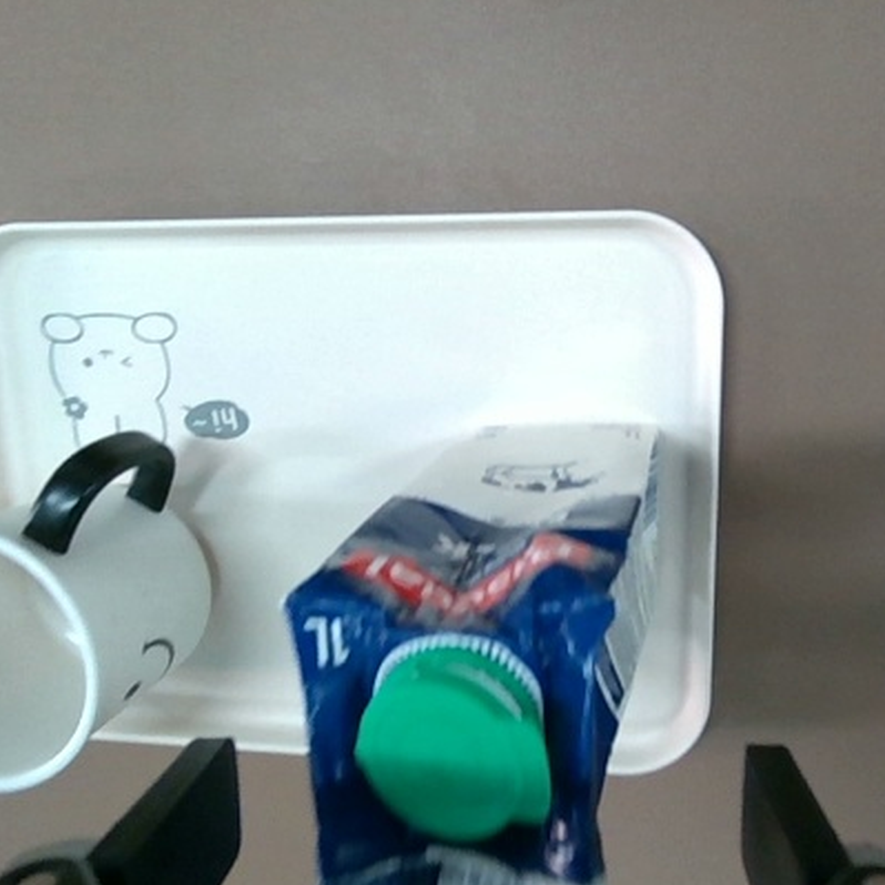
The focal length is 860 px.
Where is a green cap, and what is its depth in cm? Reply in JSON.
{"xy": [449, 750], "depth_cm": 14.6}
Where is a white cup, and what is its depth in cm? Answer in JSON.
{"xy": [1, 633], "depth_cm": 33.8}
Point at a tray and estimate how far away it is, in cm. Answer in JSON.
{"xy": [307, 355], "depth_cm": 34.8}
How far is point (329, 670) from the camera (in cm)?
15.8
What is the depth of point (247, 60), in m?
0.331
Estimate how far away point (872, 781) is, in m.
0.348
